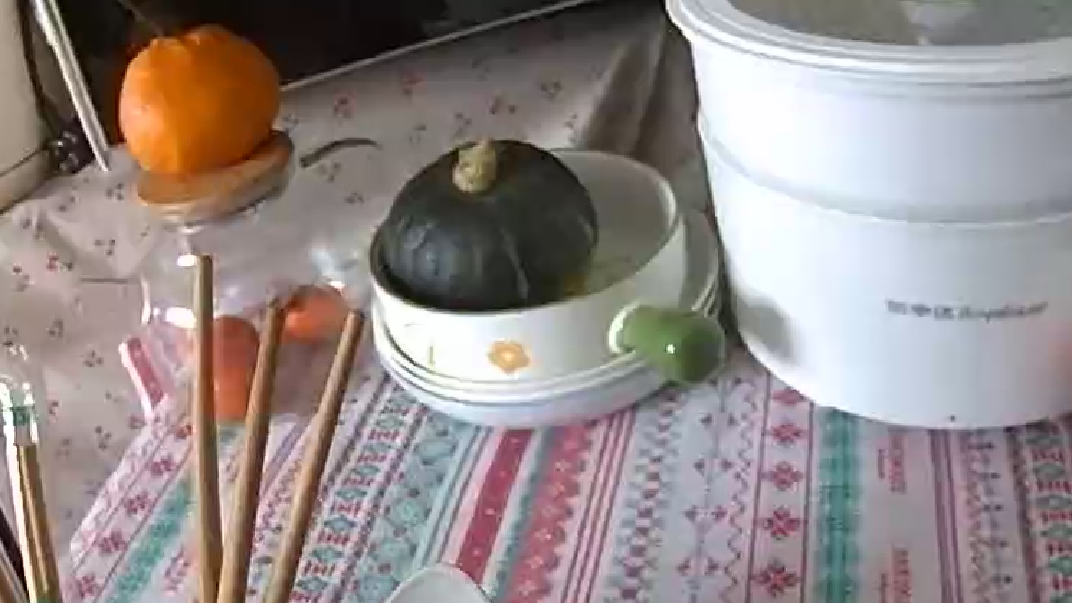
**Question:** Fingers open to 0.05 m. Is the dark squash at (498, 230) too wide for them? Return JSON.
**Answer:** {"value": true}

**Question:** Which side of the image would the white pot at (889, 321) move toward on its way to the dark squash, the left or the right? Return JSON.
**Answer:** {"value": "left"}

**Question:** To get the white pot at (889, 321) to the dark squash, which way does it have to go in the frame: down or up? Return JSON.
**Answer:** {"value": "up"}

